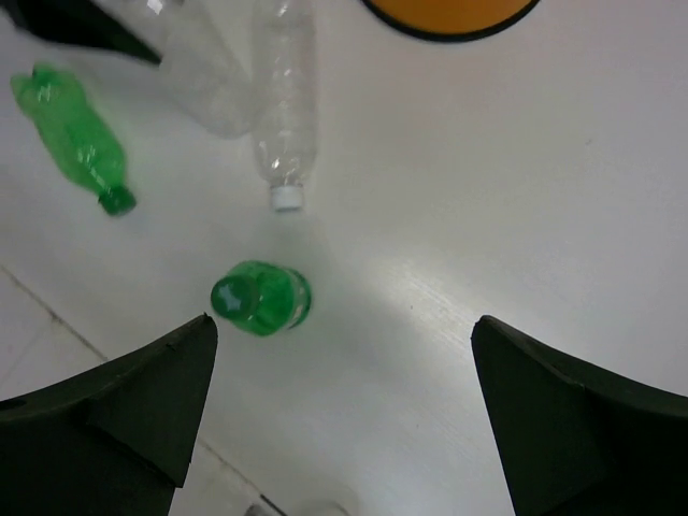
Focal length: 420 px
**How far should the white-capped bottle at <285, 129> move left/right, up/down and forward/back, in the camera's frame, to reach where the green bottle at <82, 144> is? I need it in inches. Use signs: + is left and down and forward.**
(8.0, 0.8, -0.9)

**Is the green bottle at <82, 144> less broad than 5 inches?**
yes

